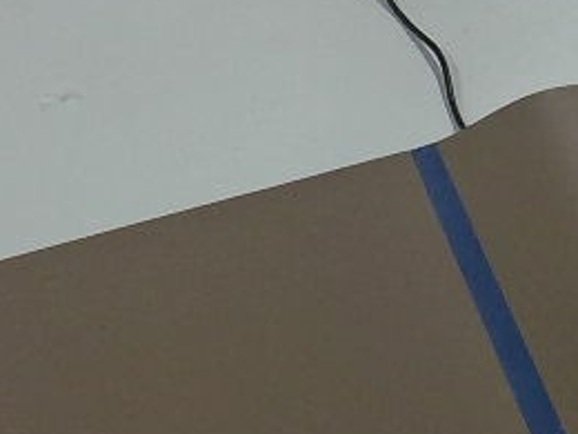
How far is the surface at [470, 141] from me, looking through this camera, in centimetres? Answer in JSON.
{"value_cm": 39}

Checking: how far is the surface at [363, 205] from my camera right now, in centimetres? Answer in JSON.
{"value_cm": 38}

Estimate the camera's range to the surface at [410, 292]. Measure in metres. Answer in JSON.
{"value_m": 0.35}

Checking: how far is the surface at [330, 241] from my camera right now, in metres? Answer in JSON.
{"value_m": 0.37}

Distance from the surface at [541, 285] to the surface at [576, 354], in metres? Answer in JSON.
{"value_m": 0.03}

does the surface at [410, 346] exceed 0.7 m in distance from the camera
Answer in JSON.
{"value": false}

